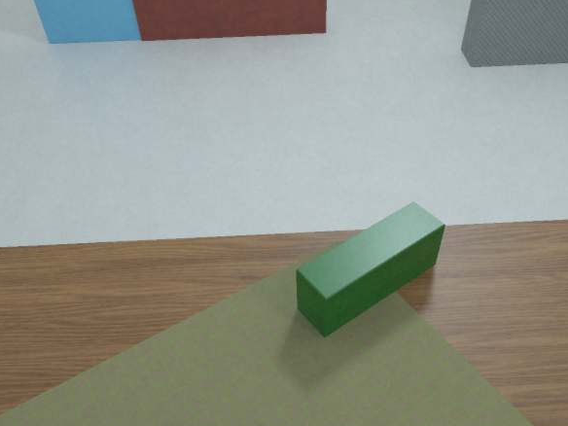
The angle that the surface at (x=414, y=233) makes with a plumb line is 90 deg.
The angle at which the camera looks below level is 43 deg.
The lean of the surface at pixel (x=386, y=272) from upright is 0 deg.
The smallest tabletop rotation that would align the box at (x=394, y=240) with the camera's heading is 56 deg.
